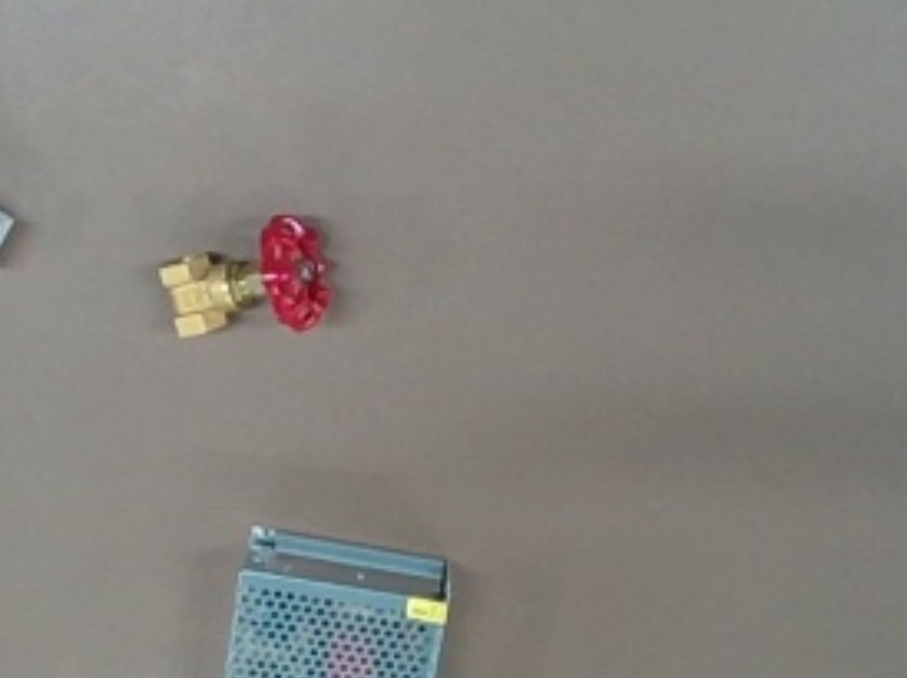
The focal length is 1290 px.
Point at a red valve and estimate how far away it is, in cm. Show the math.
Position in the image: (296, 289)
Opposite edges: (296, 216), (296, 329)
Size in the image = 329 - 216 = 113 px
True size ≈ 5.0 cm
Distance = focal length × true size / size in the image = 1290 × 5.0 / 113 = 57.1 cm
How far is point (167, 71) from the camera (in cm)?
57.9
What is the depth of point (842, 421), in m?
0.607
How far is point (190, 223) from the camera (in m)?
0.597
